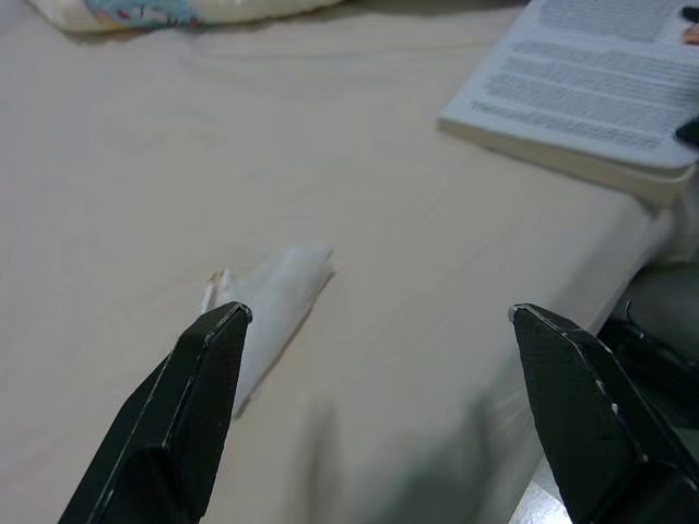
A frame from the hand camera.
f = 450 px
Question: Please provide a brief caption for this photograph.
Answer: Gripper above a pale cloth-covered surface

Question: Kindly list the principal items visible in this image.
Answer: Dark gripper jaws, white crumpled item, paperback book, pale sheet, patterned cushion-like item

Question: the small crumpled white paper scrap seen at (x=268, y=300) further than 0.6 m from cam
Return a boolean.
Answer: false

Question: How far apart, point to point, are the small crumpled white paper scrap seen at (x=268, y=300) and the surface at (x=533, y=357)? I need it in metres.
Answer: 0.183

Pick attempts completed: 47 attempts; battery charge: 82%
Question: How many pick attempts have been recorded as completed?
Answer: 47 attempts

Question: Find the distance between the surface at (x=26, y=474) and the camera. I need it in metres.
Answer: 0.254

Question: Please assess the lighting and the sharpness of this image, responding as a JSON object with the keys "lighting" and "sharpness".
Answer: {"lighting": "dim", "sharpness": "somewhat blurry"}

